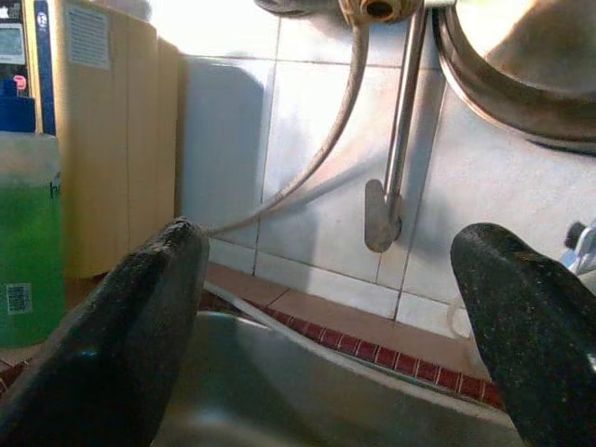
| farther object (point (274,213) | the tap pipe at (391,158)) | Point (274,213) |
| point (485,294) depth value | 0.09 m |
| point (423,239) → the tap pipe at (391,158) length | 0.10 m |
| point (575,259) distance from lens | 0.27 m |
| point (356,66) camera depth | 0.28 m |
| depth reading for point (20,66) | 0.34 m |
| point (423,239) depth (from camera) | 0.40 m |
